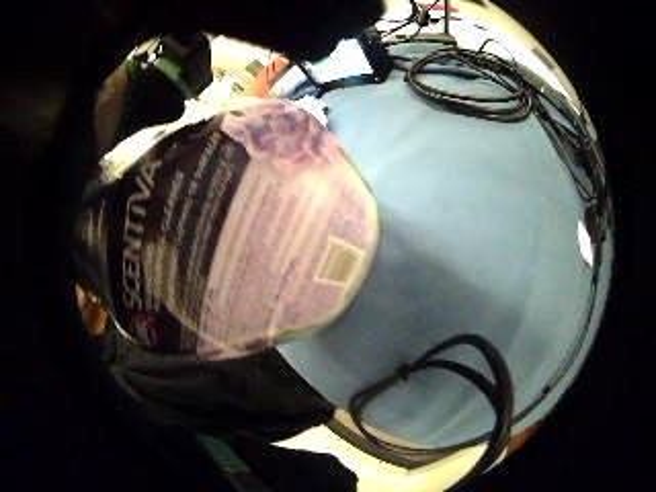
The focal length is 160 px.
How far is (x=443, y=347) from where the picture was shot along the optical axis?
0.080 metres
